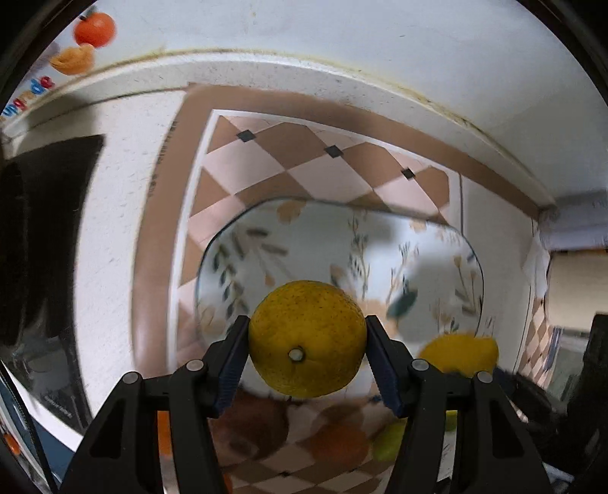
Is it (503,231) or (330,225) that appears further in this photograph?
(503,231)

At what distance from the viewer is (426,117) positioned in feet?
0.622

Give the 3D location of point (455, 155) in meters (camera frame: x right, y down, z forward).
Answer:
(0.187, -0.127, 0.226)

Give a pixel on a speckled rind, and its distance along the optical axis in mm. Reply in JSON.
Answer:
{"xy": [307, 338], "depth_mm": 87}

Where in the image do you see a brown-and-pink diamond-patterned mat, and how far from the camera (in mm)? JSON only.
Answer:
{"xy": [289, 152], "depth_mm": 192}

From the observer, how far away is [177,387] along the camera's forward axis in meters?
0.056

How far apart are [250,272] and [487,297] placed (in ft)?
0.940

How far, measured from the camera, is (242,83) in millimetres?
179

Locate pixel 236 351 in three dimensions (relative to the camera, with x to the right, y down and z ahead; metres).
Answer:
(-0.027, 0.037, 0.083)

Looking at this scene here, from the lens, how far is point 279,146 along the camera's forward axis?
0.191 metres

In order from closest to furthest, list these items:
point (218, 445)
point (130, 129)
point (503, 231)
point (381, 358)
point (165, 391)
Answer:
1. point (165, 391)
2. point (381, 358)
3. point (218, 445)
4. point (130, 129)
5. point (503, 231)

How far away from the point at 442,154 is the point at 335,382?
0.267 metres

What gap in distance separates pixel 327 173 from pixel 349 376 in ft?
0.541

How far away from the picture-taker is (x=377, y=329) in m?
0.097

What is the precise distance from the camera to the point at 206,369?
0.222 feet

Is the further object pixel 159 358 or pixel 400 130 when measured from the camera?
pixel 400 130

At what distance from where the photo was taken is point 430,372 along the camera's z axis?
6.5cm

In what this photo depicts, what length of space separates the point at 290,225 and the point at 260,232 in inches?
0.90

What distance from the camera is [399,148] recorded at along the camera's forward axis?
21.2cm
